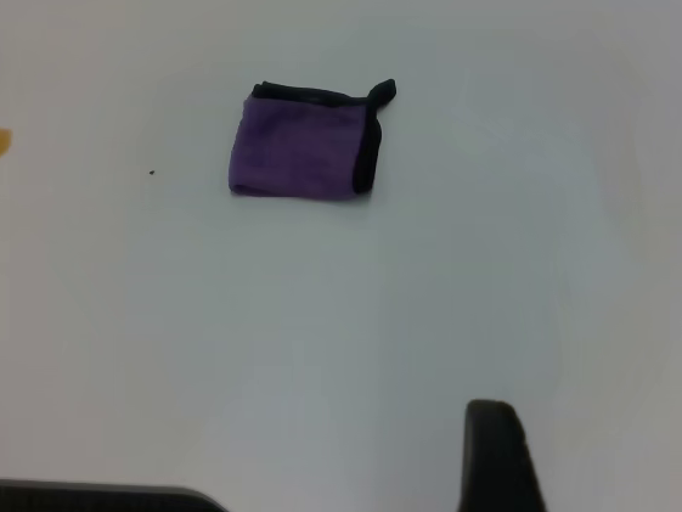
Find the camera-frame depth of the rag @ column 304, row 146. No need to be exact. around 57 cm
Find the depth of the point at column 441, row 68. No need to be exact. around 62 cm
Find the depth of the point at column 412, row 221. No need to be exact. around 55 cm
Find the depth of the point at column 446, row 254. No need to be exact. around 53 cm
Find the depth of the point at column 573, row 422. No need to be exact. around 46 cm
